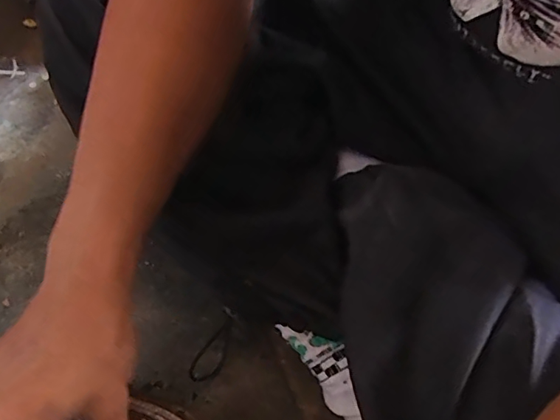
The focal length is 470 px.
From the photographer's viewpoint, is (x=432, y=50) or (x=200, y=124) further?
(x=432, y=50)

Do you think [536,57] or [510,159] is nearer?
[536,57]

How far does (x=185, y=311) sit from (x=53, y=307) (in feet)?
0.623

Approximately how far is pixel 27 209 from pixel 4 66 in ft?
0.757

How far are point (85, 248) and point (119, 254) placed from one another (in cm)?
1.9

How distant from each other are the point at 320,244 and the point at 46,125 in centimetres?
38.4

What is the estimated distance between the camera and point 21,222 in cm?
46.4

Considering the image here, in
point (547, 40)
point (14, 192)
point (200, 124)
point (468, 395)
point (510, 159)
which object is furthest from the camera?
point (14, 192)

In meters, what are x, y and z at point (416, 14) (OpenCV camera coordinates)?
(0.105, -0.155, 0.410)

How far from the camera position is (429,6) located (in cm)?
41.1

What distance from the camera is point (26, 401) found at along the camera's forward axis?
21.8 cm

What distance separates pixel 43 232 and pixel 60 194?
50mm

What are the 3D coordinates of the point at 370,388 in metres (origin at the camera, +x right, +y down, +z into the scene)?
(0.053, 0.111, 0.295)

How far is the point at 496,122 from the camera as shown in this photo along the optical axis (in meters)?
0.387

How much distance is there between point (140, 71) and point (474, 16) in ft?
0.598

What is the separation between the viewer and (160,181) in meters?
0.285

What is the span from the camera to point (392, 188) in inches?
13.65

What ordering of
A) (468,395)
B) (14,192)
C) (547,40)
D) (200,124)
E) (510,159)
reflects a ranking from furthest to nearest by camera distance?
(14,192) → (510,159) → (200,124) → (468,395) → (547,40)

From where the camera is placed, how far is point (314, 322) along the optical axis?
1.117ft

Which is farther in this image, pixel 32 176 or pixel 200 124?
pixel 32 176

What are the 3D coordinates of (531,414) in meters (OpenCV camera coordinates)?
(0.123, 0.103, 0.250)

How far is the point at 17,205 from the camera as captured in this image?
0.477 m

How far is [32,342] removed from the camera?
0.235 meters
